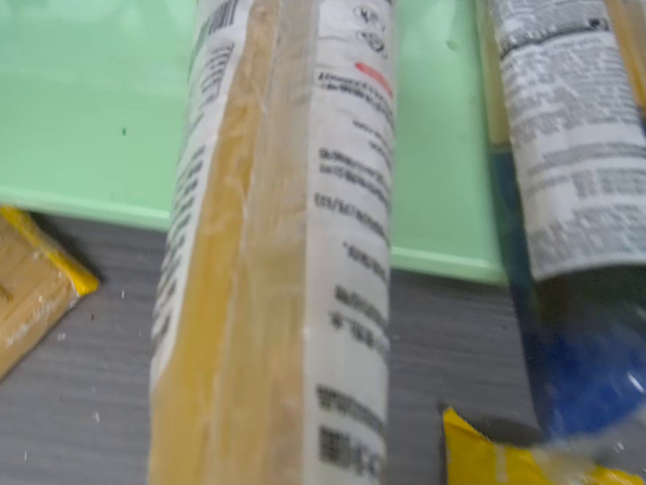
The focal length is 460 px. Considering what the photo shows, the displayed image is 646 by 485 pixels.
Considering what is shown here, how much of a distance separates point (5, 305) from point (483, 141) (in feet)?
0.86

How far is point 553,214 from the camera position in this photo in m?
0.15

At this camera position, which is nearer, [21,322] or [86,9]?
[86,9]

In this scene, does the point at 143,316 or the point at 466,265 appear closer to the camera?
the point at 466,265

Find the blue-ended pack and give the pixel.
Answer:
[638,198]

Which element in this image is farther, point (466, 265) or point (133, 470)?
point (133, 470)

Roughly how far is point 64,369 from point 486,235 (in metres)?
0.24

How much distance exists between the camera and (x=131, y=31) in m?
0.21

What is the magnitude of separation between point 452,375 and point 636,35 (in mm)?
175

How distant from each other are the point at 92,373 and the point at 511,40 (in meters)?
0.26

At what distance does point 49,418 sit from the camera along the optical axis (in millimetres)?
240

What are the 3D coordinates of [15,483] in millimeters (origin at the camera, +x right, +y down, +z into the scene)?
(-165, 121, 223)

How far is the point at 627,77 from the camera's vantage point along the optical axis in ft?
0.54

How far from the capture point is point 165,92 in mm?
191

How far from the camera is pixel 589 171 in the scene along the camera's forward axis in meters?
0.15

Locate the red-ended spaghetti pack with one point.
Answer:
(269,267)

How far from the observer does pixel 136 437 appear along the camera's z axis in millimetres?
240

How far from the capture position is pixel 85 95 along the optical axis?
0.19 m

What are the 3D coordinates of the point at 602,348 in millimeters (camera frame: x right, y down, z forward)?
(72, 26, 127)
